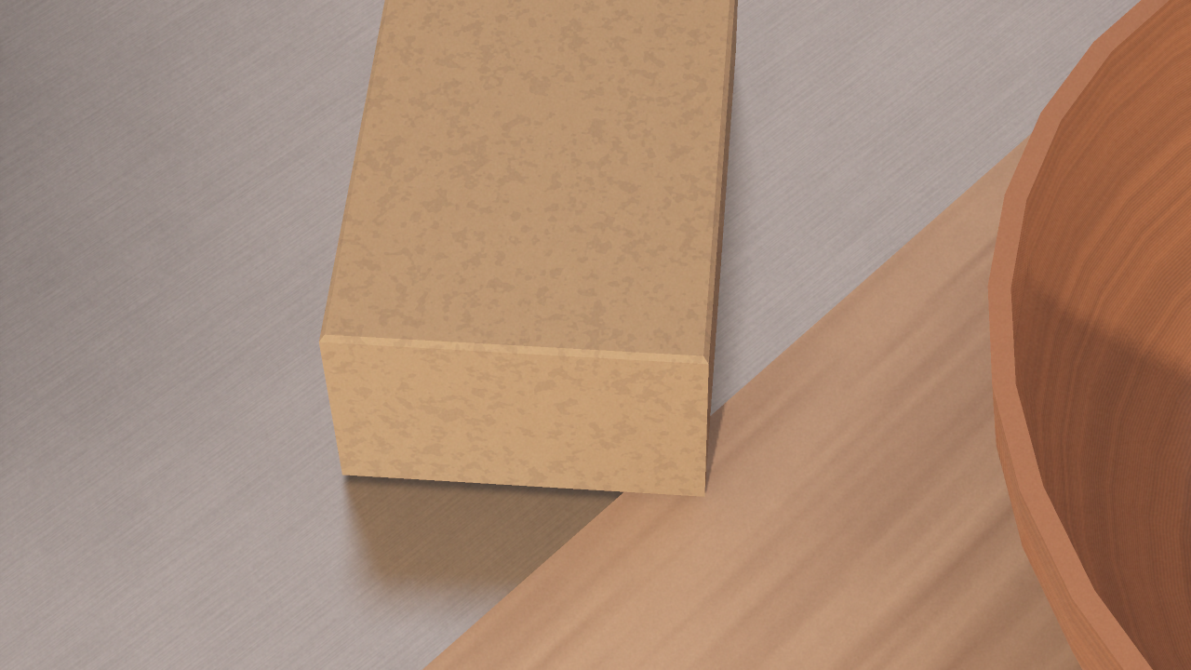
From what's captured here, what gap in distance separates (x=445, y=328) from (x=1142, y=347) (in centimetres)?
10.4

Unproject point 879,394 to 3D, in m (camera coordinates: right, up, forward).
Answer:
(0.045, -0.009, 0.392)

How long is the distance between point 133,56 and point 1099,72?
0.592 ft

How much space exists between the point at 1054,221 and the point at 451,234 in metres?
0.088

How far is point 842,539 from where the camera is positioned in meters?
0.375

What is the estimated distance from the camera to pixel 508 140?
1.241ft

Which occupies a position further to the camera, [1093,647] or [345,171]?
[345,171]

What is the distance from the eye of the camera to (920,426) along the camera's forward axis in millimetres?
387

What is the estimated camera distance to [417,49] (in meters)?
0.390

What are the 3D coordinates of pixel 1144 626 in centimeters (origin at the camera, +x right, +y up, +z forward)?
(7.6, -4.0, 34.1)

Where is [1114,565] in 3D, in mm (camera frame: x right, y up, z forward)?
(72, -32, 345)

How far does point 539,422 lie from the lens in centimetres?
36.7

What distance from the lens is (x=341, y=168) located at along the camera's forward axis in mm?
423

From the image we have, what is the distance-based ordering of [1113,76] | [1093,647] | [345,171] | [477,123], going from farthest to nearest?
[345,171] → [477,123] → [1113,76] → [1093,647]

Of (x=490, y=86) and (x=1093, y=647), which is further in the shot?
(x=490, y=86)

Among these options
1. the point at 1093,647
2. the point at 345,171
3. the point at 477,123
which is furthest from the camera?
the point at 345,171

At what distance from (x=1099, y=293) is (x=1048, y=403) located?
2.5 centimetres

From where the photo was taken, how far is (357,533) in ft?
1.239

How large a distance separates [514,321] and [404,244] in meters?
0.022

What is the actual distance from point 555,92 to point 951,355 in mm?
76

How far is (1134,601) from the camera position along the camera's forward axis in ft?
1.126

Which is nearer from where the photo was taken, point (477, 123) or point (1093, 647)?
point (1093, 647)

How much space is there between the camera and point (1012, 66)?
0.435 meters
